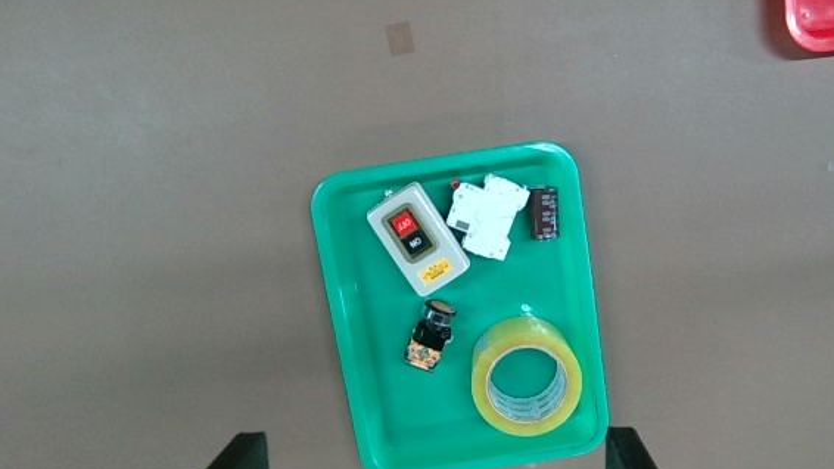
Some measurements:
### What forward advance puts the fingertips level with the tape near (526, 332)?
393 millimetres

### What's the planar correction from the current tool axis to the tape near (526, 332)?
59 millimetres right / 78 millimetres down

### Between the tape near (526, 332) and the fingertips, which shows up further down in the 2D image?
the fingertips

